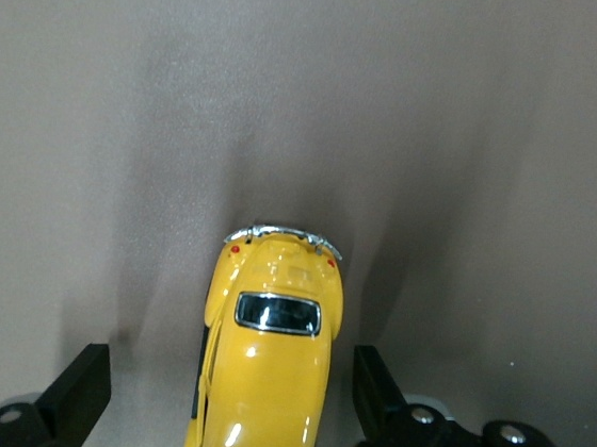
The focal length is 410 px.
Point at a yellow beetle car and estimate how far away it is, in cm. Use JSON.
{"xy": [273, 312], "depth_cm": 12.2}
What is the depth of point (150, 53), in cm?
14.6
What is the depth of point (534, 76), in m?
0.149
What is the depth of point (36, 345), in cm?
15.4
